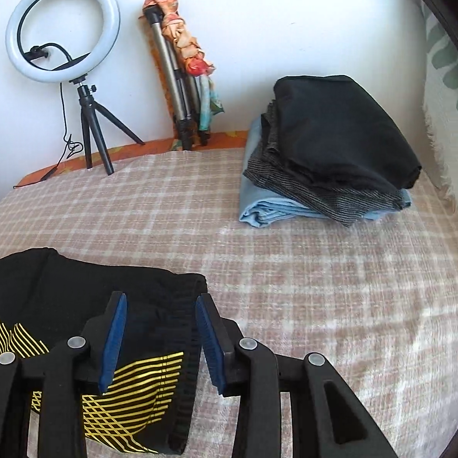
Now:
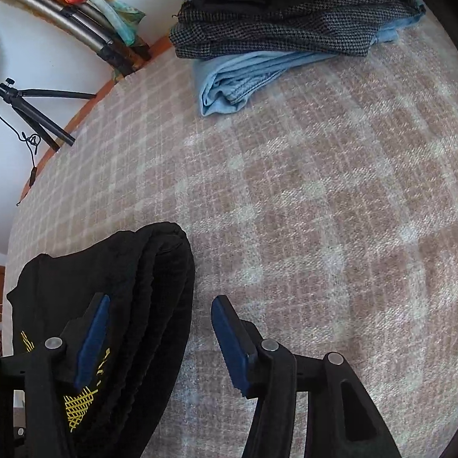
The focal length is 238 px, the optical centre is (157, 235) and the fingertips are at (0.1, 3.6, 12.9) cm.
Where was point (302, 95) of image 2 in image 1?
[301, 235]
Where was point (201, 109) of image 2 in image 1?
[240, 216]
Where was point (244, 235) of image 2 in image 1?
[241, 300]
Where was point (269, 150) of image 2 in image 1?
[270, 259]
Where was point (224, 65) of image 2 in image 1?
[269, 198]
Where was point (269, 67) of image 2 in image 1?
[290, 210]
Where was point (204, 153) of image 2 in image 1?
[230, 244]
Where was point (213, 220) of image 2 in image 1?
[224, 286]
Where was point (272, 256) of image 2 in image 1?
[254, 316]
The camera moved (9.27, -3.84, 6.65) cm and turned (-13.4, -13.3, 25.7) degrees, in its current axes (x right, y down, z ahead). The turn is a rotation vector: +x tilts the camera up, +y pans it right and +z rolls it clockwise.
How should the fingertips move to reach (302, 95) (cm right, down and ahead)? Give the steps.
Same point in image 1: (301, 235)
Lens distortion: large, but it mostly cancels out here
With the camera's turn undone = (301, 235) rotated by (13.4, 13.3, -25.7) degrees = (370, 79)
Parallax in x = 370 − 302 = 68 px
Pixels from centre = 370 − 157 = 213 px
Depth = (focal length × move right − pixels from centre × move ahead) / parallax = (238 × 9.27 − 213 × 6.65) / 68 = (2206.26 − 1416.45) / 68 = 789.81 / 68 = 11.6 cm
Right of the camera ≈ 9.8 cm
Down from the camera ≈ -9.4 cm
Offset = (right, down, depth) − fingertips = (9.8, -9.4, 11.6) − (0.1, 3.6, 12.9) = (9.7, -13.0, -1.3) cm
Would the fingertips close on that exact spot? no
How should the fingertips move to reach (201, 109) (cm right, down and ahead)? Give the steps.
Same point in image 1: (240, 216)
Lens distortion: large, but it mostly cancels out here
With the camera's turn undone = (240, 216) rotated by (13.4, 13.3, -25.7) degrees = (281, 98)
Parallax in x = 281 − 201 = 80 px
Pixels from centre = 281 − 157 = 124 px
Depth = (focal length × move right − pixels from centre × move ahead) / parallax = (238 × 9.27 − 124 × 6.65) / 80 = (2206.26 − 824.6) / 80 = 1381.66 / 80 = 17.3 cm
Right of the camera ≈ 3.6 cm
Down from the camera ≈ -10.3 cm
Offset = (right, down, depth) − fingertips = (3.6, -10.3, 17.3) − (0.1, 3.6, 12.9) = (3.5, -13.9, 4.4) cm
Would the fingertips close on that exact spot? no
